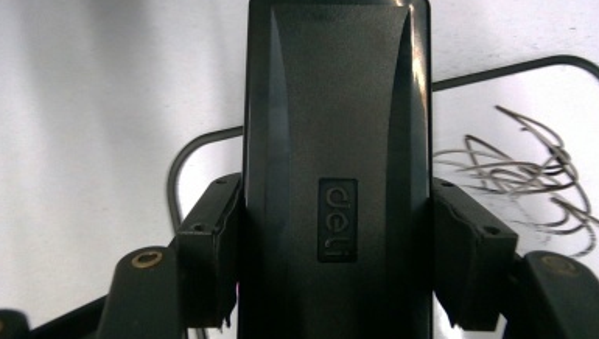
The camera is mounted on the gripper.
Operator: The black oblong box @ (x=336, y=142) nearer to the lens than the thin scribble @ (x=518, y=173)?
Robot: Yes
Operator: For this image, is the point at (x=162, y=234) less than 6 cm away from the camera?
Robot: No
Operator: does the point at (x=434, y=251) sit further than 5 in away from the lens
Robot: No
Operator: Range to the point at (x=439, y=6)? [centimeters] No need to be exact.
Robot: 12 cm
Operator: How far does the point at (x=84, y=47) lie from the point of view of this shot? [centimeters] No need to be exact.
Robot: 12 cm
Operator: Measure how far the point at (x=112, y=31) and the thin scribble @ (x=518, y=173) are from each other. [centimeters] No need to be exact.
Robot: 15 cm
